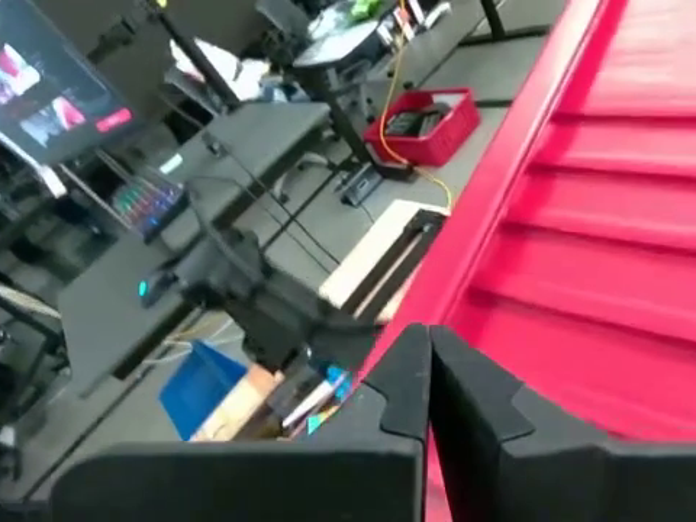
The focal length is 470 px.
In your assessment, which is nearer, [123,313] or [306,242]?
[123,313]

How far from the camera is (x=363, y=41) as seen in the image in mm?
2097

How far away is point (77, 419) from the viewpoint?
103.80 inches

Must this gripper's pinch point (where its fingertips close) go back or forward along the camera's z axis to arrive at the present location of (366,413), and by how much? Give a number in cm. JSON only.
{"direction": "back", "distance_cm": 4.4}

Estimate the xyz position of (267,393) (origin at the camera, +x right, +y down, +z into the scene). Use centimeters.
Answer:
(-13.9, 23.3, 83.2)

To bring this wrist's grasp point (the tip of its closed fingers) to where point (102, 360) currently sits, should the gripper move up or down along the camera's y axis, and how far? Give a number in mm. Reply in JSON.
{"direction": "down", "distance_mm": 178}

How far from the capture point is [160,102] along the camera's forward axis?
9.692 ft

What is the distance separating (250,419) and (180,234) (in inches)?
16.18

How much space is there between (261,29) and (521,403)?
3.48 m

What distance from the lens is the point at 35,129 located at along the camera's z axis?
1063 millimetres

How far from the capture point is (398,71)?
333.2 cm

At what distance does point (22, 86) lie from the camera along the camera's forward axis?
0.96 meters

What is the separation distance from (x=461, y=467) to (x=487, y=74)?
3134 mm

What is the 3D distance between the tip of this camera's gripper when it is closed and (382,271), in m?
0.78

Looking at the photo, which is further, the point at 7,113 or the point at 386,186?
the point at 386,186

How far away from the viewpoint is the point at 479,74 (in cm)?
290.0

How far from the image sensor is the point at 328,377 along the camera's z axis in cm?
73.7

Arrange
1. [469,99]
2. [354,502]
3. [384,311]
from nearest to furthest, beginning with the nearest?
[354,502]
[384,311]
[469,99]

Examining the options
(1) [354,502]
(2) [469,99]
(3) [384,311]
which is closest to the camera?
(1) [354,502]

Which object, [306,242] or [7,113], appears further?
[306,242]

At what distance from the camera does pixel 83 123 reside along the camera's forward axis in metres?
1.00

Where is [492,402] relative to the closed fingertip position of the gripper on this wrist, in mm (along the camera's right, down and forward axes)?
(1, 2, -42)

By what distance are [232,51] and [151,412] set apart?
2.21 meters

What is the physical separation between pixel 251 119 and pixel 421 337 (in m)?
1.25

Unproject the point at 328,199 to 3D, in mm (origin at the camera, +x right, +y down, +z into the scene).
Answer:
(-114, -386, 2948)

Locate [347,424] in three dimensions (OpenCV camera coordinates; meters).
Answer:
(0.000, 0.021, 0.061)

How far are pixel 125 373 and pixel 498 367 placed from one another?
3.299 ft
